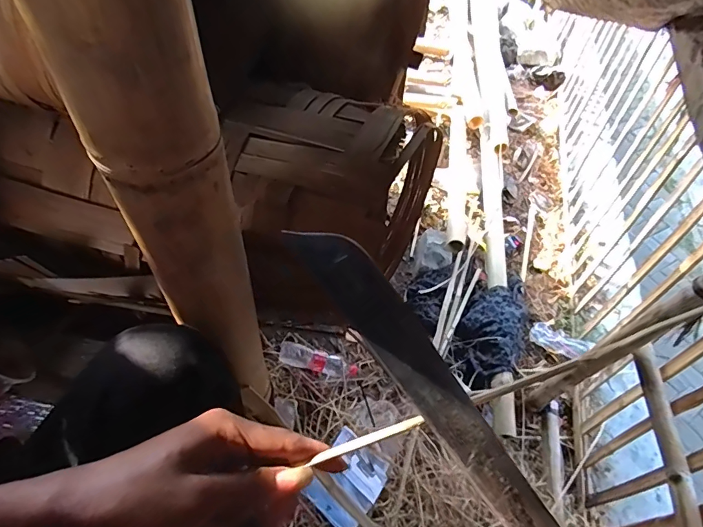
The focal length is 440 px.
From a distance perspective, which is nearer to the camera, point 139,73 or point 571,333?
point 139,73

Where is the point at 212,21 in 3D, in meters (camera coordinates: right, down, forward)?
(-0.162, -0.282, 0.510)

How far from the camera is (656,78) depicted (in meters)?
1.346

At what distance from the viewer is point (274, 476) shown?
26.2cm

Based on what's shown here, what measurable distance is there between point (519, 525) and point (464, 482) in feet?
3.092

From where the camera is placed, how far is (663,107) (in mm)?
1240

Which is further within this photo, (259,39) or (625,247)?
(625,247)

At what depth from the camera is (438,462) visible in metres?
1.118

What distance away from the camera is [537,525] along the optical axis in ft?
0.845

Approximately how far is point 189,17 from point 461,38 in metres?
2.661

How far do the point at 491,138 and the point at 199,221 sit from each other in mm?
1712

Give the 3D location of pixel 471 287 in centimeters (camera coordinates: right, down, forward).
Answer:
(40.7, 8.2, 148.3)

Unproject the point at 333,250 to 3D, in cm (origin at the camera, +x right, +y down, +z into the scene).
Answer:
(-2.0, -1.5, 49.6)

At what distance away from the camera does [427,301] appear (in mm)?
1407

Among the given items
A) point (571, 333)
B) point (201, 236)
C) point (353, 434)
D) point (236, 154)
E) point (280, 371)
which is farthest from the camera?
point (571, 333)

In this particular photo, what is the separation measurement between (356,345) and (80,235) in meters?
0.932

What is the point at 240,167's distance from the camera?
20.01 inches

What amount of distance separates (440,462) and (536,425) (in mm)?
379

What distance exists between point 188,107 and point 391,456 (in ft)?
3.412

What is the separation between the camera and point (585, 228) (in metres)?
1.620

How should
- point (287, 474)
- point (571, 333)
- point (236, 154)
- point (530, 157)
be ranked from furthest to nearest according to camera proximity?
point (530, 157)
point (571, 333)
point (236, 154)
point (287, 474)

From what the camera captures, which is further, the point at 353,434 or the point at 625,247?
the point at 625,247

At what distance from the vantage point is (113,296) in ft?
1.867
